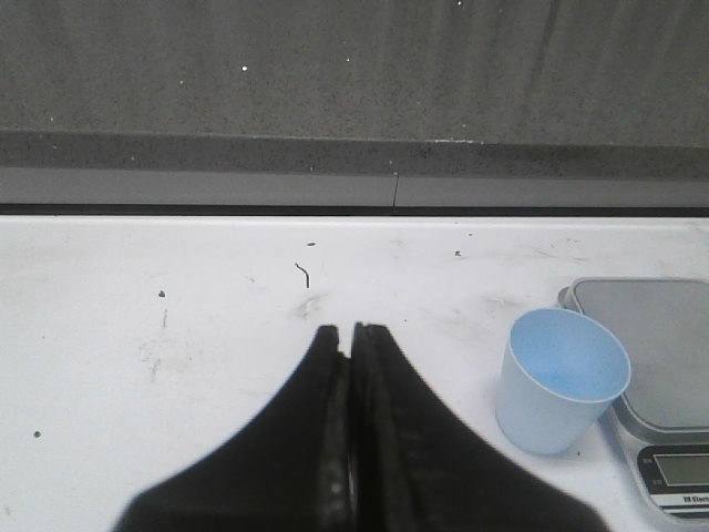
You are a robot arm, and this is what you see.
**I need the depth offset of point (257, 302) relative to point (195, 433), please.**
~9.8 cm

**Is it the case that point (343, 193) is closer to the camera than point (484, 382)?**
No

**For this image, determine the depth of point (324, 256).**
~52.6 cm

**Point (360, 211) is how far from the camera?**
~58.5 cm

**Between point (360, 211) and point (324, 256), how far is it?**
~8.3 cm

